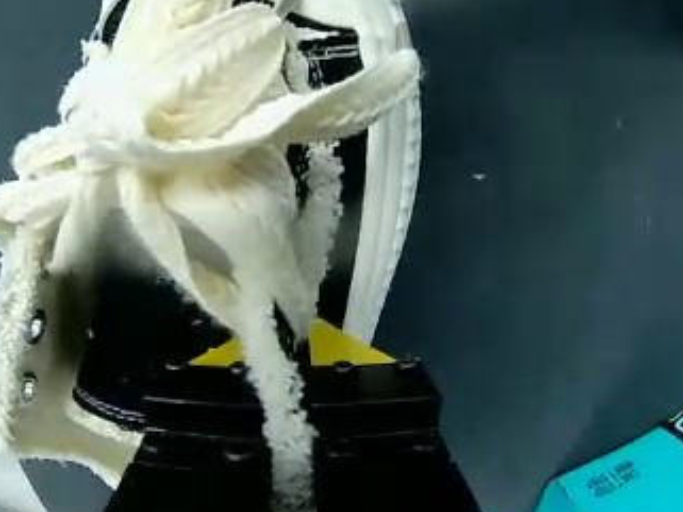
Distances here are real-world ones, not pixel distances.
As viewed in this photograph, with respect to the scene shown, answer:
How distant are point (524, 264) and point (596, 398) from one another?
0.475ft

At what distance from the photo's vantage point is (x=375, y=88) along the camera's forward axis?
90mm

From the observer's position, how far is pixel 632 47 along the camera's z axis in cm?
20.1

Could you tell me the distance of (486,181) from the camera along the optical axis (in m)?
0.21

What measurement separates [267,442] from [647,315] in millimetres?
296

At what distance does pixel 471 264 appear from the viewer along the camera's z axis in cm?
22.5

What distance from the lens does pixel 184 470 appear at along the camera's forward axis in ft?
0.23

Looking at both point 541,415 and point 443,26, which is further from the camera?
point 541,415

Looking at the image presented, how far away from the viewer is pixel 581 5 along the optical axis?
18.9 centimetres

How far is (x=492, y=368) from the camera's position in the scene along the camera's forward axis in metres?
0.25

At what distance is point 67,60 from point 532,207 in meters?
0.24

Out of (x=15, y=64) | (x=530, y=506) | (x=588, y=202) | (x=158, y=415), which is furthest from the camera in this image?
(x=530, y=506)

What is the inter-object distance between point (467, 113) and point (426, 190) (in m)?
0.04

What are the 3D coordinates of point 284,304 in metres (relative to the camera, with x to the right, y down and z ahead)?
(-0.012, 0.010, 0.093)

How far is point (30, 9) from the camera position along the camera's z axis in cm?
15.1

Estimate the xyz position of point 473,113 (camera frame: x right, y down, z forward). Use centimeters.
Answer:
(6.4, -6.5, 19.9)

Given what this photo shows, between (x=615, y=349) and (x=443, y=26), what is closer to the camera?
(x=443, y=26)

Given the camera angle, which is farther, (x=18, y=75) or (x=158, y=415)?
(x=18, y=75)

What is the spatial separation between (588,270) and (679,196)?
0.301 feet

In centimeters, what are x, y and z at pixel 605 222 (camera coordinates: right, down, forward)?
(15.6, -1.2, 23.2)

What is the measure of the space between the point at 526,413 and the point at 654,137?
190 mm

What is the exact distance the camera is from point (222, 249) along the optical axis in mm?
83

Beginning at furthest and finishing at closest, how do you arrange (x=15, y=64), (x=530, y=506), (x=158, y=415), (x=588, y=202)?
(x=530, y=506) > (x=588, y=202) > (x=15, y=64) > (x=158, y=415)
